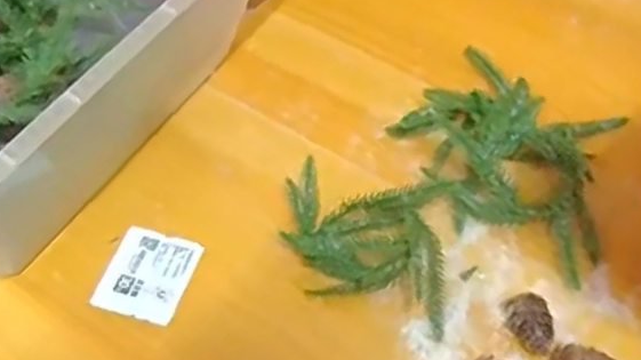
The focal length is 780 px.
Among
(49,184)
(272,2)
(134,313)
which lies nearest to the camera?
(134,313)

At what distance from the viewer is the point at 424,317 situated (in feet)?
1.47

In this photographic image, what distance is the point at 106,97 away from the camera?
19.85 inches

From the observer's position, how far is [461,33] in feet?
2.15

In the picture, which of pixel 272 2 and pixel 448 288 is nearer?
pixel 448 288

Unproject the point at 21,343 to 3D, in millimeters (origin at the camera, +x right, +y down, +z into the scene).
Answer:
(-165, 90, 419)

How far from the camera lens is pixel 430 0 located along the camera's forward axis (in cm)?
67.6

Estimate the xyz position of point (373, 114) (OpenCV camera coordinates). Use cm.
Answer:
(3.6, -4.5, 55.4)

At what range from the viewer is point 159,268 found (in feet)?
1.51

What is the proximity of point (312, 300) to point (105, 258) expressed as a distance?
0.13 meters

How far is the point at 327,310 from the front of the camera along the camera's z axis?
17.56 inches

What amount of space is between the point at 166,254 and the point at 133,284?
0.091ft

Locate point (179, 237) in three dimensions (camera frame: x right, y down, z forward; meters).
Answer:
(-0.087, 0.035, 0.476)

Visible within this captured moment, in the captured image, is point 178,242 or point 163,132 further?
point 163,132

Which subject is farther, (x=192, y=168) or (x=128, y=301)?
(x=192, y=168)

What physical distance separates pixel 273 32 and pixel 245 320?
0.25 metres

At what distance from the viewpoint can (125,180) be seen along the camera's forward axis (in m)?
0.50

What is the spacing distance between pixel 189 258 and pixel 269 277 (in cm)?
5.1

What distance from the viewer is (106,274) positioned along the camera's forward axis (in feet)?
1.49

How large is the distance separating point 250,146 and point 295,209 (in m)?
0.08

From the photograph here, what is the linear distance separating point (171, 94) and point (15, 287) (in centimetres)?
16.8

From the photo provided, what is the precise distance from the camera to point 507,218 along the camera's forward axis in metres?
0.49

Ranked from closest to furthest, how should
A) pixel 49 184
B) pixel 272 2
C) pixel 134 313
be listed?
pixel 134 313
pixel 49 184
pixel 272 2
